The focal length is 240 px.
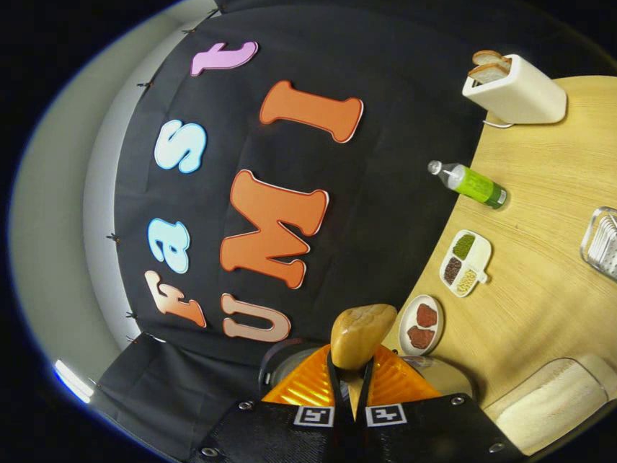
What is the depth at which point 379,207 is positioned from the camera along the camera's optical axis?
2.149 ft

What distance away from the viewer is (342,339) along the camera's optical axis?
96 millimetres

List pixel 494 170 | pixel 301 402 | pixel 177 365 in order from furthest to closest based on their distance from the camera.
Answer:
pixel 177 365
pixel 494 170
pixel 301 402

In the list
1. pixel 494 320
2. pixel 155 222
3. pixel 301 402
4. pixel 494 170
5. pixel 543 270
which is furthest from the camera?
pixel 155 222

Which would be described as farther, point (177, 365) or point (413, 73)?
point (177, 365)

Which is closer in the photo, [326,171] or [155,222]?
[326,171]

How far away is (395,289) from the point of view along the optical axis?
2.429 feet

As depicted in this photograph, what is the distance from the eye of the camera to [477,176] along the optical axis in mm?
355

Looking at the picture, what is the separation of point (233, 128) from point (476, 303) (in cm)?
84.3

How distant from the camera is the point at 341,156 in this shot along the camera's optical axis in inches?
24.38

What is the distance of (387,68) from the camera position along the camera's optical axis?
0.50m

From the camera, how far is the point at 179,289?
84.1 cm

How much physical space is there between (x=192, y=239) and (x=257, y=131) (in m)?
0.47

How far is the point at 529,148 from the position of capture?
0.981ft

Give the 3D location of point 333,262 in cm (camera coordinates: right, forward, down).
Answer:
(7.8, 72.6, 11.1)

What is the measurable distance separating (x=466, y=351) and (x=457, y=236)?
1.122ft

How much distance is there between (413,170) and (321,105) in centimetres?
34.9

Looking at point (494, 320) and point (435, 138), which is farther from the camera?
point (435, 138)

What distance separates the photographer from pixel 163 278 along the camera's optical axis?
32.88 inches

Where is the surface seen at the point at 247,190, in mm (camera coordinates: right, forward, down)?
(-187, 671, -141)

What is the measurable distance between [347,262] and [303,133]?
47.1cm

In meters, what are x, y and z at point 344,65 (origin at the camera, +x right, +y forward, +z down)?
(0.076, 0.518, -0.572)

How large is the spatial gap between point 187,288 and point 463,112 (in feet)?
4.07
